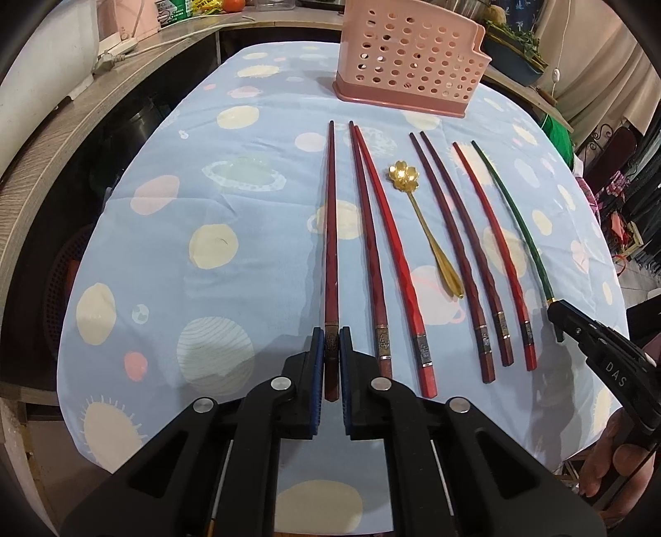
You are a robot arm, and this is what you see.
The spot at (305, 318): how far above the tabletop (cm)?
0.0 cm
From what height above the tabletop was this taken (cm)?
14.2 cm
